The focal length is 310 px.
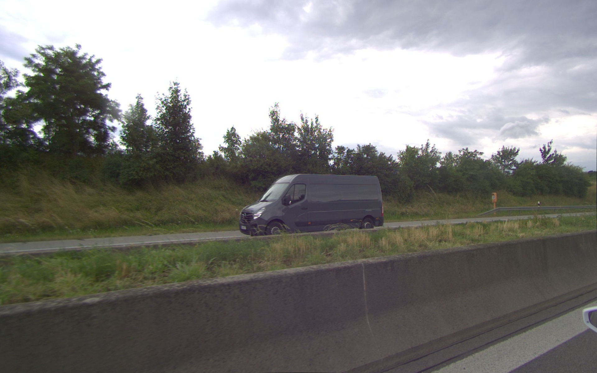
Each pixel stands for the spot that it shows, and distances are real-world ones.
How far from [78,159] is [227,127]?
10.00 meters

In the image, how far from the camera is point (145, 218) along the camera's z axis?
1668cm

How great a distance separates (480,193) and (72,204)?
131 feet

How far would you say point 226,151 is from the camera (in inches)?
925

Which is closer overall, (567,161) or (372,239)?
(372,239)

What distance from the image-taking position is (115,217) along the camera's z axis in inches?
628

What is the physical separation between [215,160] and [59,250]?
597 inches

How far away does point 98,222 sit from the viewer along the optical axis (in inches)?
611

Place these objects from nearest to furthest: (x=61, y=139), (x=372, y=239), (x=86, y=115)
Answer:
(x=372, y=239) → (x=61, y=139) → (x=86, y=115)

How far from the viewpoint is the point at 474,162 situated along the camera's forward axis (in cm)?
3736

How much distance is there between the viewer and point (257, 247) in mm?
3262

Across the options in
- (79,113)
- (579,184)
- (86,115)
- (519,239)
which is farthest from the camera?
(579,184)

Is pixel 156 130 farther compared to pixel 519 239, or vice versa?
pixel 156 130

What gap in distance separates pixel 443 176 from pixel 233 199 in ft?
82.0

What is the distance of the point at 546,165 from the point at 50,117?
6299 cm

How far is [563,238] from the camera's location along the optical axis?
5012 millimetres

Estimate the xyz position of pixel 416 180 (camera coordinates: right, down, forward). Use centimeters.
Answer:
(1212, -87, 3194)

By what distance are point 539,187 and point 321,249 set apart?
56417 millimetres

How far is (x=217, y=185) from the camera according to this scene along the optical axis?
72.0 ft

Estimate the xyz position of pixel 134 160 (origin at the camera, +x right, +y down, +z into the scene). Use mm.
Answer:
(-10163, -1639, 18752)

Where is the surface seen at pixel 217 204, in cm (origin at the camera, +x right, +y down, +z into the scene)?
(-526, 98, 1927)

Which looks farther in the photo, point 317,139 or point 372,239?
point 317,139

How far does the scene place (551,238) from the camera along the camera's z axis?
4.77 metres
